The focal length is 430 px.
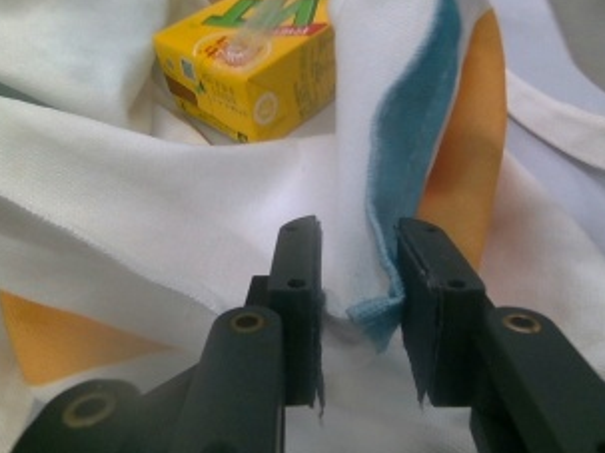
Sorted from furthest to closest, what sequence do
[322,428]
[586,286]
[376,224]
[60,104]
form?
[60,104], [586,286], [322,428], [376,224]

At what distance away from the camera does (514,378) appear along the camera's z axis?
0.060 metres

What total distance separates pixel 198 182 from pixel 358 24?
0.089 metres

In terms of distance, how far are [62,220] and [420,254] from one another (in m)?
0.139

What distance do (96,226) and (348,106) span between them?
0.108 metres

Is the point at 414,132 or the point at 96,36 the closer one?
the point at 414,132

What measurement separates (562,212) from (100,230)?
17.9 cm

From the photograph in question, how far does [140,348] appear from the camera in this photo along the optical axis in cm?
13.6

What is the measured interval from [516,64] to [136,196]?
0.222m

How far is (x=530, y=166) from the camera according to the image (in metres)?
0.198

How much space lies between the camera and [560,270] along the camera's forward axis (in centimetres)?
15.4

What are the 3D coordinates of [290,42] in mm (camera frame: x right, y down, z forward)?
(-5, -83, 195)

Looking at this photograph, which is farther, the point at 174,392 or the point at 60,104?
the point at 60,104

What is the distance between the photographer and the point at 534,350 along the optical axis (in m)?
0.063

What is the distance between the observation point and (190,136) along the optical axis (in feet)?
0.716

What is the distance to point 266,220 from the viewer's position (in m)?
0.170

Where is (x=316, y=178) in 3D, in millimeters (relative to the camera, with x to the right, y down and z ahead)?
(6, -19, 175)

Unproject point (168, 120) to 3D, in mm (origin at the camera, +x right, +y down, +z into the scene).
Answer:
(-68, -54, 224)

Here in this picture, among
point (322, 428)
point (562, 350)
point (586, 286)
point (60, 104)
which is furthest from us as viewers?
point (60, 104)

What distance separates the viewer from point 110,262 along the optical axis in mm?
153

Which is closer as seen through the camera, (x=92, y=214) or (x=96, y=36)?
(x=92, y=214)

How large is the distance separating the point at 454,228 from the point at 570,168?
103 millimetres

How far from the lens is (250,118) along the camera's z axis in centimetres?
19.4
